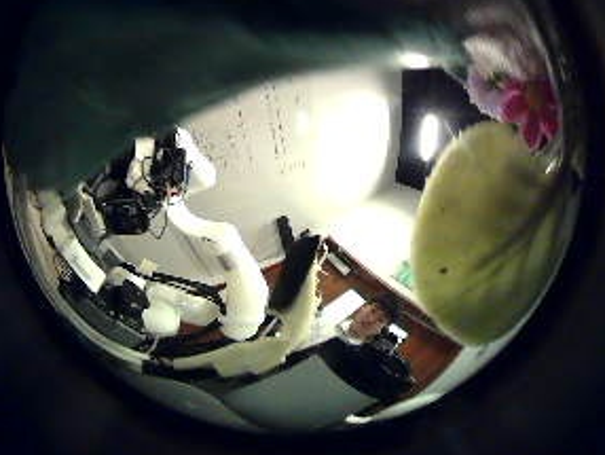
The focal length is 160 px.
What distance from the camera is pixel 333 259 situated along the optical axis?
5.794ft

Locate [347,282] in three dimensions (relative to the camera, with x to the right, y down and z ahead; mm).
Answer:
(420, 555, 1621)

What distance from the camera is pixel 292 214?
5.265 feet

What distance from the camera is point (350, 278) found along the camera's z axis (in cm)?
165.0

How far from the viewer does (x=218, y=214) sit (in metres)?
1.227

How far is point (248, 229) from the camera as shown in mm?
1450

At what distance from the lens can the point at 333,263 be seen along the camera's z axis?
1.740m

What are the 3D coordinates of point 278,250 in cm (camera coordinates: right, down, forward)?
(-24.7, 25.0, 178.6)

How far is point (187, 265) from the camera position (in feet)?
4.521

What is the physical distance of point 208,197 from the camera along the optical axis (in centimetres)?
110.5

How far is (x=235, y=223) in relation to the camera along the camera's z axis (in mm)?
1349

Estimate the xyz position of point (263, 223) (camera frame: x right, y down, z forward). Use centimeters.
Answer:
(-34.7, -2.6, 149.0)
